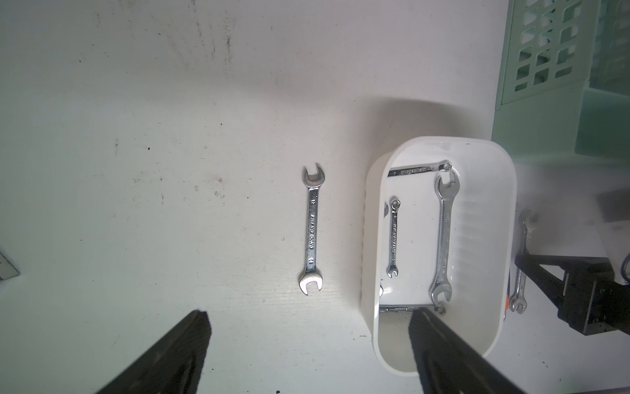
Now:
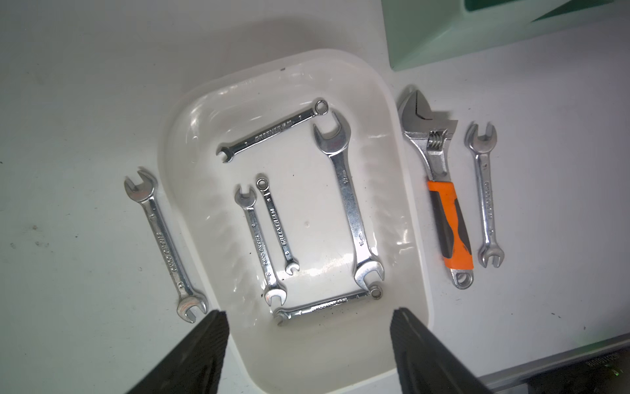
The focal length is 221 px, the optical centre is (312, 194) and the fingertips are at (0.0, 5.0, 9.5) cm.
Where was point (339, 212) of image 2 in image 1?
[434, 241]
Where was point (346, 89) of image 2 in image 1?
[474, 163]
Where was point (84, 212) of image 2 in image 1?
[262, 181]
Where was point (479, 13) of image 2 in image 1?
[580, 156]
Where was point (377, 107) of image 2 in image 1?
[499, 182]
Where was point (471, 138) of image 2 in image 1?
[524, 217]
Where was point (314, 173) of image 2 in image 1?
[427, 208]
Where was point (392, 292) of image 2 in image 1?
[454, 312]
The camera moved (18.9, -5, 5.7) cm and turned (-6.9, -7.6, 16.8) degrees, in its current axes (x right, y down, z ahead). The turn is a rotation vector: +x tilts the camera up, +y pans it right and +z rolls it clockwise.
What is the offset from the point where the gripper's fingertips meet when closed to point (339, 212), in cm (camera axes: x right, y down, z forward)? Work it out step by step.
In image 1: (434, 241)
Lens distortion: small
Without the rotation = (434, 241) rotated by (6.9, 7.6, -16.8) degrees = (479, 173)
Shift in x = 479 - 339 = 140 px
Pixels from centre = 479 - 312 = 167 px
Depth = (focal length * move right - pixels from centre * move ahead) / shift = (221 * 18.9 - 167 * 5.7) / 140 = (4176.9 - 951.9) / 140 = 3225 / 140 = 23.0 cm
Right of the camera: about 2.9 cm
Down from the camera: about 1.7 cm
Offset = (right, down, depth) - fingertips = (2.9, 1.7, 23.0) - (0.0, 5.0, 9.5) = (2.9, -3.3, 13.5) cm
Would closing now pinch that exact spot? no
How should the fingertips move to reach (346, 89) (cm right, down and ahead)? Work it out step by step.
In image 1: (474, 163)
Lens distortion: small
Without the rotation = (474, 163) rotated by (6.9, 7.6, -16.8) degrees = (509, 72)
Shift in x = 509 - 346 = 163 px
Pixels from centre = 509 - 312 = 197 px
Depth = (focal length * move right - pixels from centre * move ahead) / shift = (221 * 18.9 - 197 * 5.7) / 163 = (4176.9 - 1122.9) / 163 = 3054 / 163 = 18.7 cm
Right of the camera: about 2.9 cm
Down from the camera: about -8.3 cm
Offset = (right, down, depth) - fingertips = (2.9, -8.3, 18.7) - (0.0, 5.0, 9.5) = (2.9, -13.3, 9.2) cm
Would closing now pinch that exact spot? no
